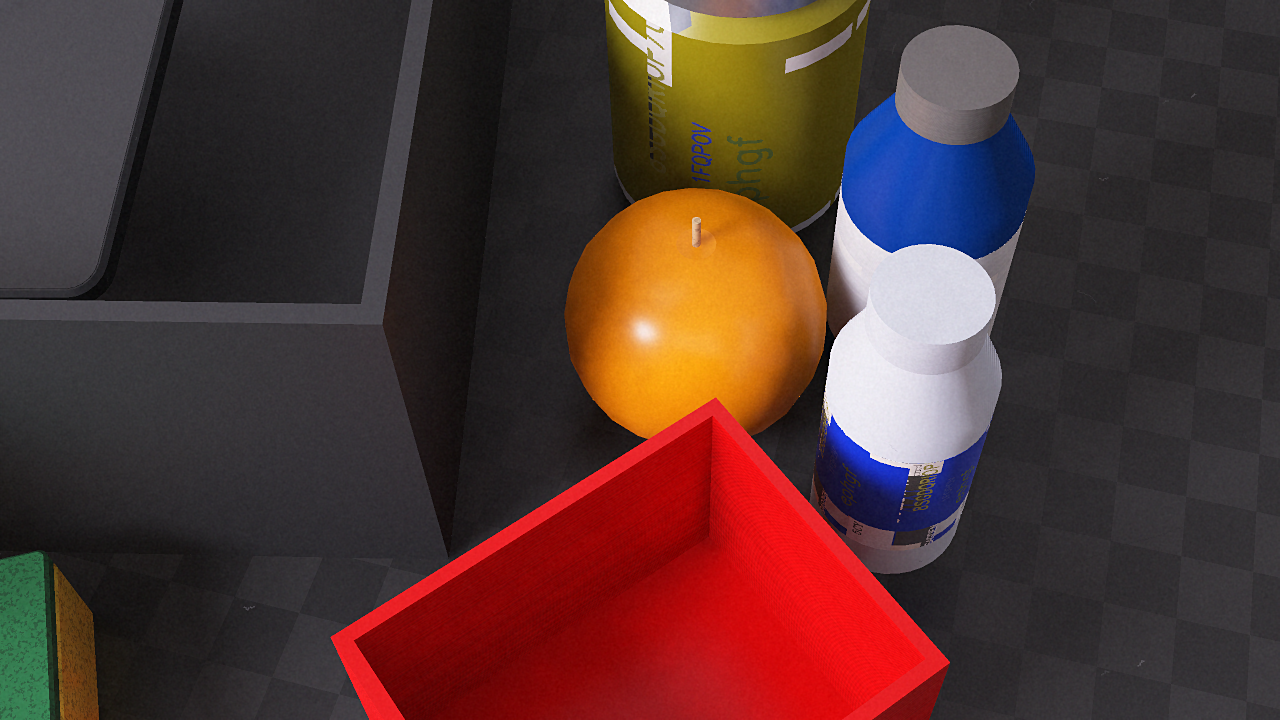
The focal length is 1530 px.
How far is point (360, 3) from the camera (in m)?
0.578
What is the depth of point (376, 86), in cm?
55.4
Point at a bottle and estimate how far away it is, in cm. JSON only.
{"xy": [907, 408], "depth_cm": 37.7}
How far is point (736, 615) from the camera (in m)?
0.435
